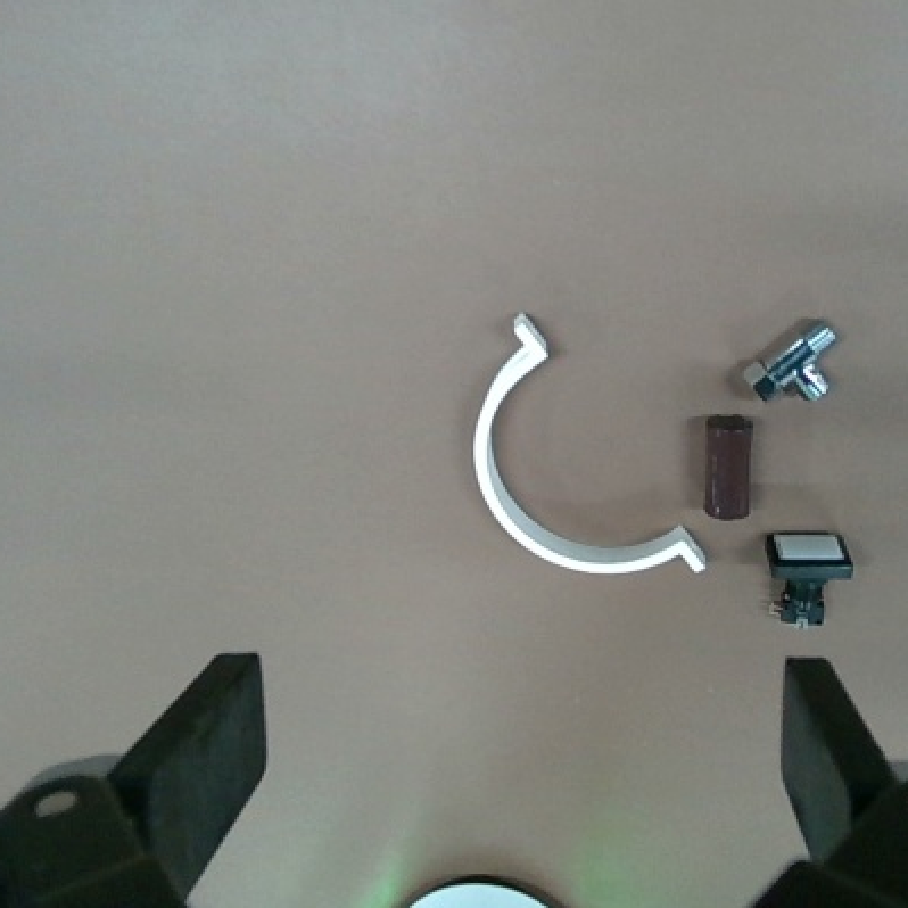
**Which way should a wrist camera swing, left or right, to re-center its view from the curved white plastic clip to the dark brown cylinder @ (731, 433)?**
right

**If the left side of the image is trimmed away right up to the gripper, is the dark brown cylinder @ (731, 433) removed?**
no

